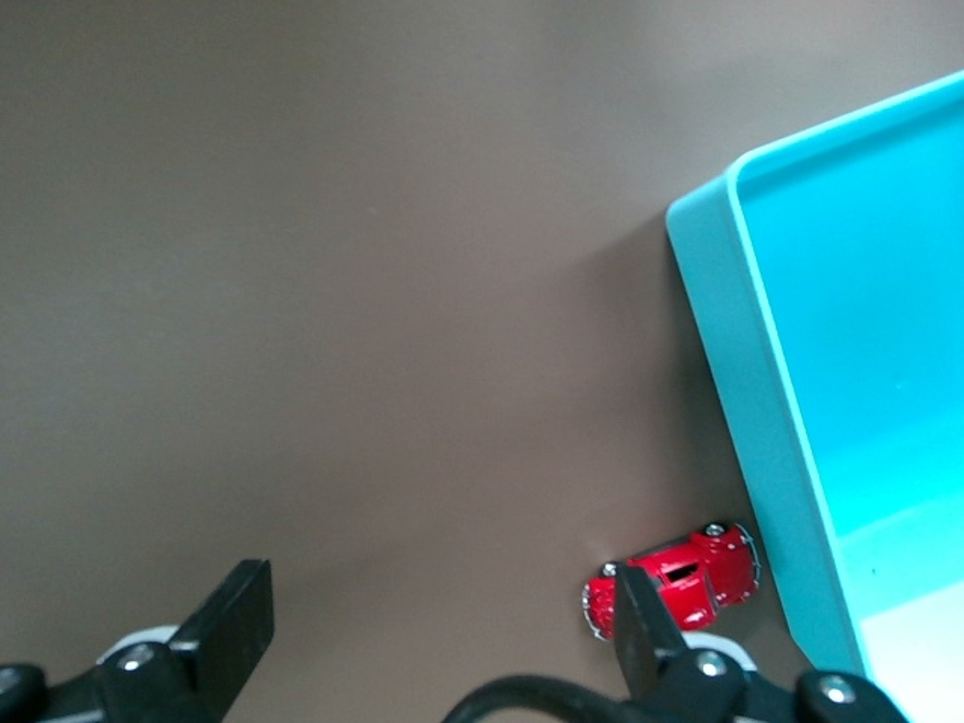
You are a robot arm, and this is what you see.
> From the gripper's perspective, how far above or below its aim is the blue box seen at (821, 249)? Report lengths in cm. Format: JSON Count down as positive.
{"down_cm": -10.1}
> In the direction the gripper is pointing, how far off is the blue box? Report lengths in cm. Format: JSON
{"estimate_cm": 12.1}
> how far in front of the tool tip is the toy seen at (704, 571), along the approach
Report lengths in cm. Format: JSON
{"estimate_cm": 10.1}
